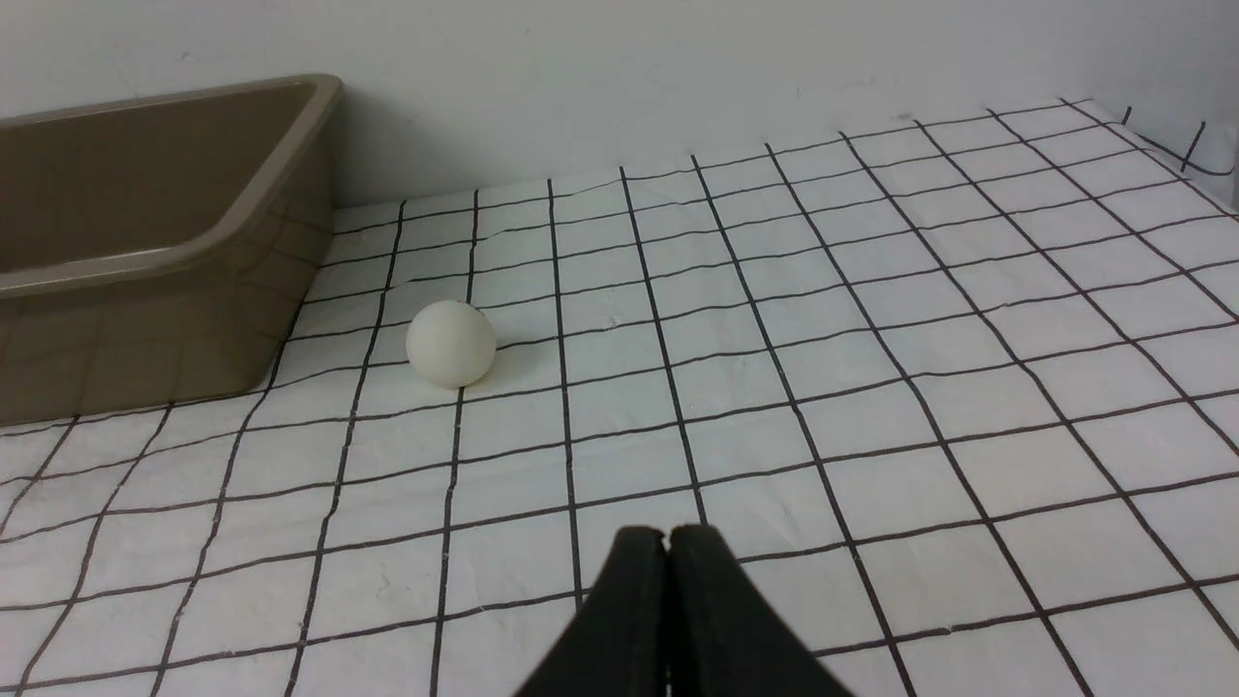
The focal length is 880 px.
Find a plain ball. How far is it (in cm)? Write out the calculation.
Pixel: (451, 344)
Opposite edges: (419, 311), (484, 376)
Size in pixels = sqrt((484 - 419)^2 + (376 - 311)^2) = 92 px
Physical size: about 4.2 cm
Distance from the camera = focal length * physical size / size in pixels = 880 * 4.2 / 92 = 40.2 cm
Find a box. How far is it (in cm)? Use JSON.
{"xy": [145, 319], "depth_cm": 38.9}
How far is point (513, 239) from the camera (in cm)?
53.0
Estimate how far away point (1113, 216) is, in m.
0.459
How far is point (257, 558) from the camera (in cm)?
34.3
